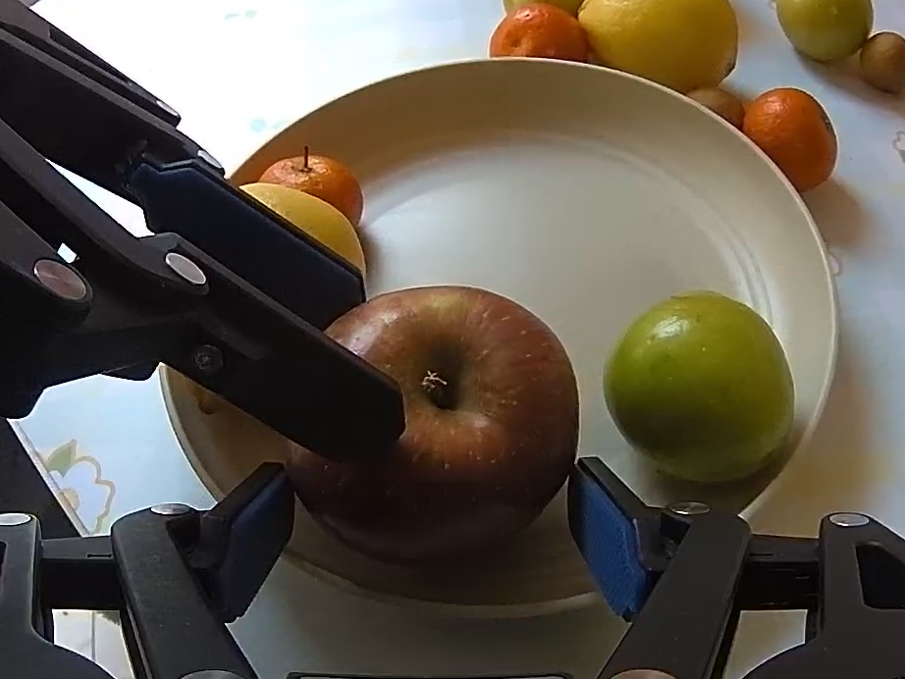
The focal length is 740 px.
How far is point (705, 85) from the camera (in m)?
0.259
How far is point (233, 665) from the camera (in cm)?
6.1
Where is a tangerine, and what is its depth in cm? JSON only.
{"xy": [787, 123], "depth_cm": 22.6}
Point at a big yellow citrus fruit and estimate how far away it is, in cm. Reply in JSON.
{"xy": [657, 22], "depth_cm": 25.2}
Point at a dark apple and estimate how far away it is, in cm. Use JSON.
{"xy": [488, 446], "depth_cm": 12.7}
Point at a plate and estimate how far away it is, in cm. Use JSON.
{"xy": [586, 194], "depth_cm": 24.8}
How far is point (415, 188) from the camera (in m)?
0.261
